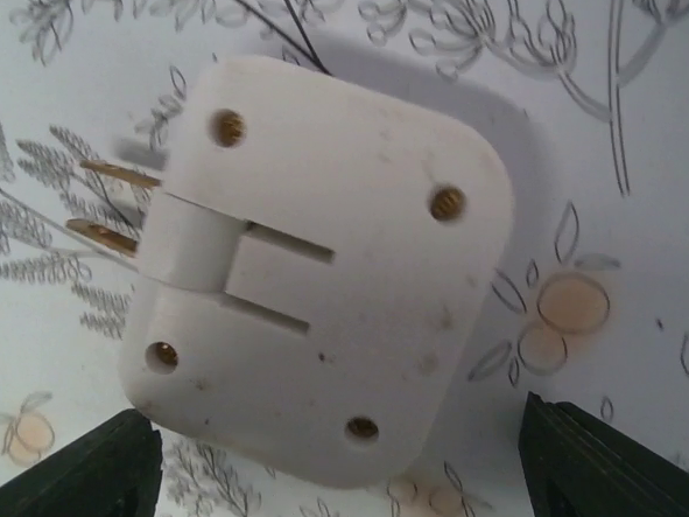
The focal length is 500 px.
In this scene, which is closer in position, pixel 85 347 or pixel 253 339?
pixel 253 339

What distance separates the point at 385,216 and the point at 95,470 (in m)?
0.06

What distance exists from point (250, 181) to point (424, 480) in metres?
0.07

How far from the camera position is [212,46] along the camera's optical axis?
9.1 cm

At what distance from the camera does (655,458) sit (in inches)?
2.71

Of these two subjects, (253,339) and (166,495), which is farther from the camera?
(166,495)

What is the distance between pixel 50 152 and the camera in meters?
0.10

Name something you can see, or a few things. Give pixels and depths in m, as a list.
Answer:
- white square plug adapter [310,266]: 0.079 m

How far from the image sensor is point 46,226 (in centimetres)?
10.0

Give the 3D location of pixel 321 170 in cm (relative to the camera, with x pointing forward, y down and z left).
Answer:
(7.6, -1.3, 0.4)

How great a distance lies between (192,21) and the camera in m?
0.09

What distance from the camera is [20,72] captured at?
9.6cm

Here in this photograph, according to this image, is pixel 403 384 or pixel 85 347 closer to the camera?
pixel 403 384

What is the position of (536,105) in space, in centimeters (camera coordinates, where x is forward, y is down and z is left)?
(8.7, -2.7, -3.3)

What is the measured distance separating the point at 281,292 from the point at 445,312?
2.6 centimetres

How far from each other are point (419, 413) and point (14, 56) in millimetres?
100

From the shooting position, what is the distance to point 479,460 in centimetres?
9.9

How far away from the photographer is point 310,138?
0.249 ft
